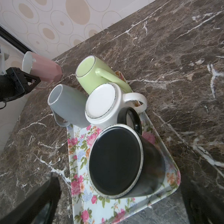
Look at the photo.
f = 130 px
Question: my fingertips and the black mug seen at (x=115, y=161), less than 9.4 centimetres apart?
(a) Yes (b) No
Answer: a

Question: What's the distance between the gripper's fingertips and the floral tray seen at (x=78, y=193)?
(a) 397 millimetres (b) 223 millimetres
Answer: b

